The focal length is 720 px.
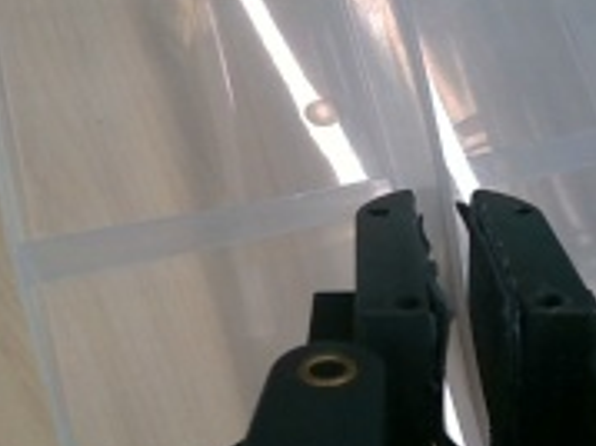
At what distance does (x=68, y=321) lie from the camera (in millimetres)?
276

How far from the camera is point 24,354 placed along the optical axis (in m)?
0.27

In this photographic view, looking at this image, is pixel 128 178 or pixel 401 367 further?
pixel 128 178

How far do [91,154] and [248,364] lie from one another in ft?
0.34

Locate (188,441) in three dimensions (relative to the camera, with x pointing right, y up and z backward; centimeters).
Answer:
(-3.9, -7.9, -27.0)

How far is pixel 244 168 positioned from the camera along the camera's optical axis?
303 millimetres

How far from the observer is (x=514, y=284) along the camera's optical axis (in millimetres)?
83

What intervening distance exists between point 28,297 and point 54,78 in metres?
0.09

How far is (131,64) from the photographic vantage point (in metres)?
0.31

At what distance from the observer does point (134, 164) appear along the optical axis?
0.980 ft

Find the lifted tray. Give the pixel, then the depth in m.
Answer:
(178, 84), 0.310 m

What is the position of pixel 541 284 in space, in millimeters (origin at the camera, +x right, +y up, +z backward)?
(28, -7, -82)

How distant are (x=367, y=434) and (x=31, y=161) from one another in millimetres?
257

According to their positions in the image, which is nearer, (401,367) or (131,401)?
(401,367)

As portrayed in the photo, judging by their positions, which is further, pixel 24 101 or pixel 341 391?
pixel 24 101

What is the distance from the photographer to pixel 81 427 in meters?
0.27

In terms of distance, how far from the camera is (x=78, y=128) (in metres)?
0.30

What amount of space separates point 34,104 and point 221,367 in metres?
0.13
